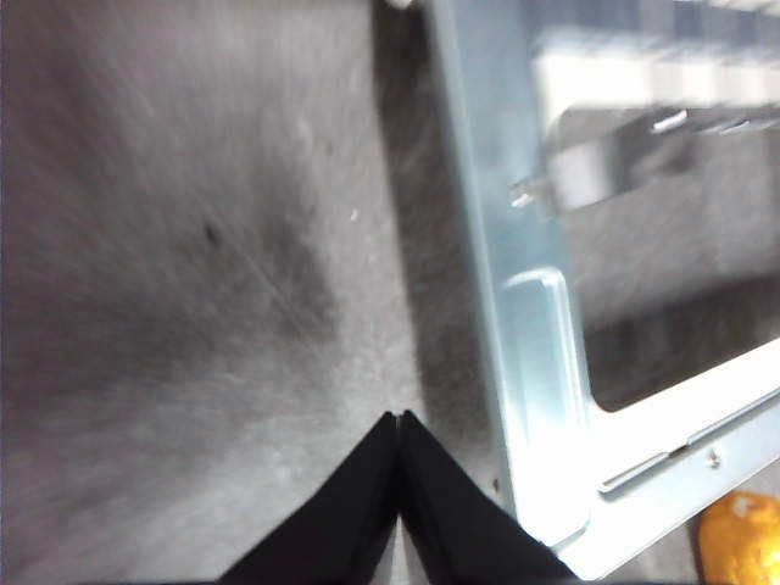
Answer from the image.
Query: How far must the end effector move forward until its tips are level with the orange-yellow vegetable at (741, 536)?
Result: approx. 7.5 centimeters
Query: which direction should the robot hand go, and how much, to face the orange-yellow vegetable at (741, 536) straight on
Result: 14.1 centimeters right, 10.5 centimeters down
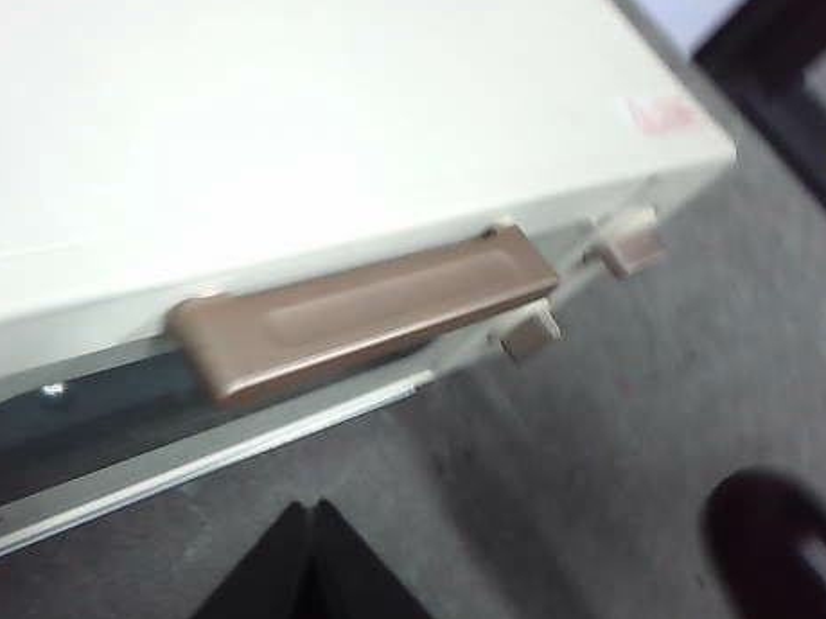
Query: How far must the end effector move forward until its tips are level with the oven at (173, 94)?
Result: approx. 12.4 centimeters
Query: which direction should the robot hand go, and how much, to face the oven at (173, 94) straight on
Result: 3.9 centimeters left, 5.3 centimeters up
